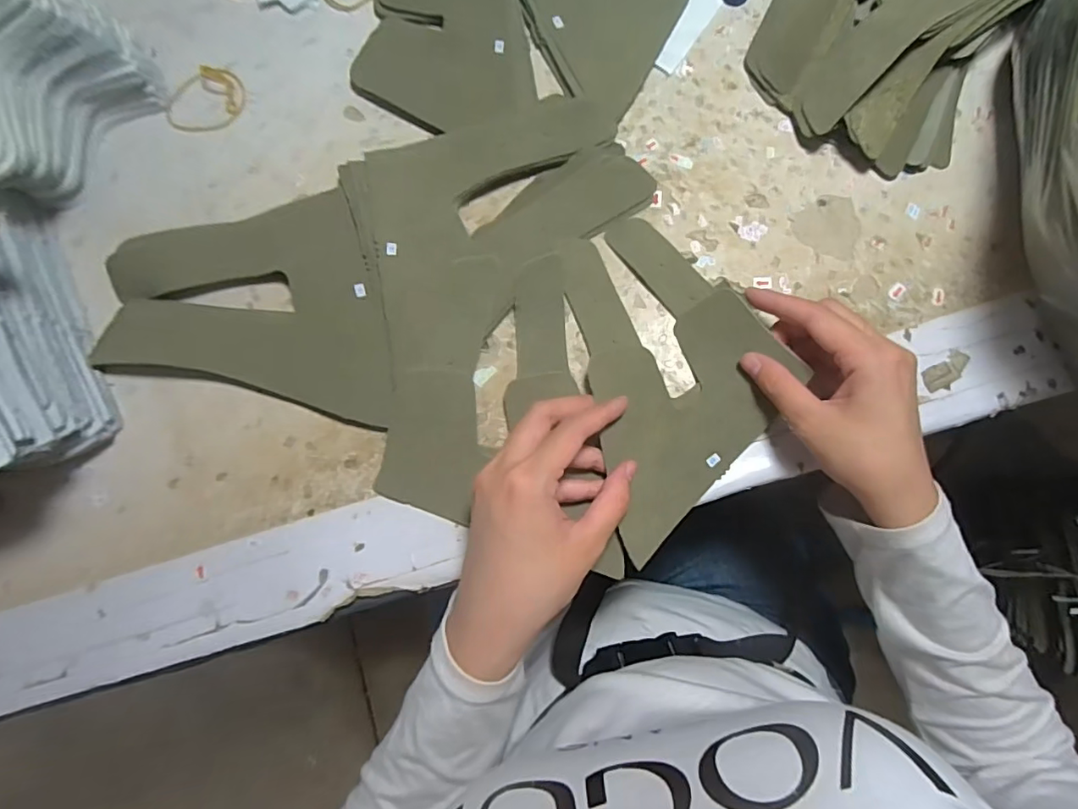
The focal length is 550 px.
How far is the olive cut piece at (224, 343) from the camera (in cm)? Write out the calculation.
Edges: (91, 358), (388, 356)
Real size: about 17.6 cm
Size in pixels = sqrt((388 - 91)^2 + (358 - 356)^2) = 297 px
Distance = focal length * real size / size in pixels = 550 * 17.6 / 297 = 32.6 cm
